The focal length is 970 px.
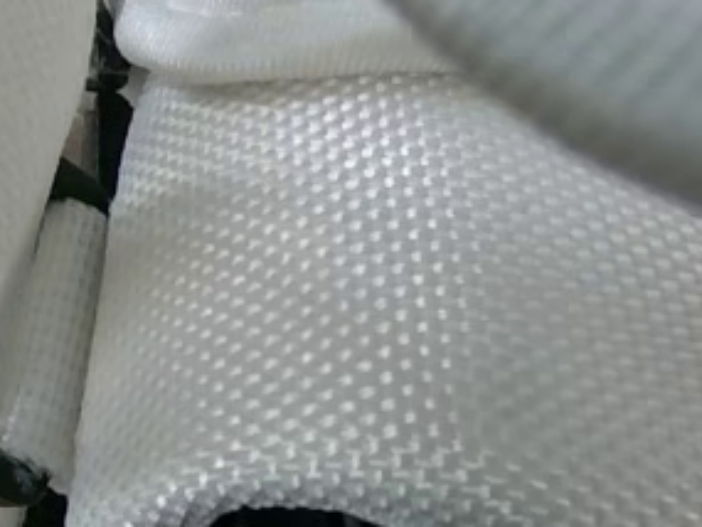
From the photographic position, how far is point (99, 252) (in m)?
0.09

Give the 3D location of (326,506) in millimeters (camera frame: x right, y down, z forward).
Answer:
(-2, 15, 60)

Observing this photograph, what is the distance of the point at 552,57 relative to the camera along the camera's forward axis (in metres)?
0.07

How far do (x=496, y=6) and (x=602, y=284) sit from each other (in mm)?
21

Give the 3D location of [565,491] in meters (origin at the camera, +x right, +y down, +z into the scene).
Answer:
(0.013, 0.014, 0.061)

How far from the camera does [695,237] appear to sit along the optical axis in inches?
2.88

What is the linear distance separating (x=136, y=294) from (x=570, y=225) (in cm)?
3.3

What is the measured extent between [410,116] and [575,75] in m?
0.01

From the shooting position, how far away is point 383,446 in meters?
0.06

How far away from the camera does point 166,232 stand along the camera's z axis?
0.253 feet

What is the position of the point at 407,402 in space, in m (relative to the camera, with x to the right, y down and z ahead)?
(0.004, 0.009, 0.062)

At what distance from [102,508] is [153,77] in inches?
1.80

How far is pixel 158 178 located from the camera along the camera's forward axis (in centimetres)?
8.3

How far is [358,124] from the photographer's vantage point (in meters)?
0.08

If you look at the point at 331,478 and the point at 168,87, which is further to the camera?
the point at 168,87

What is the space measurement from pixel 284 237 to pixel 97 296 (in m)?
0.02

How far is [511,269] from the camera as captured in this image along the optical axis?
70 millimetres

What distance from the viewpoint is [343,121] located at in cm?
7.9

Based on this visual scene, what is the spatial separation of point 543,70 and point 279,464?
0.03m
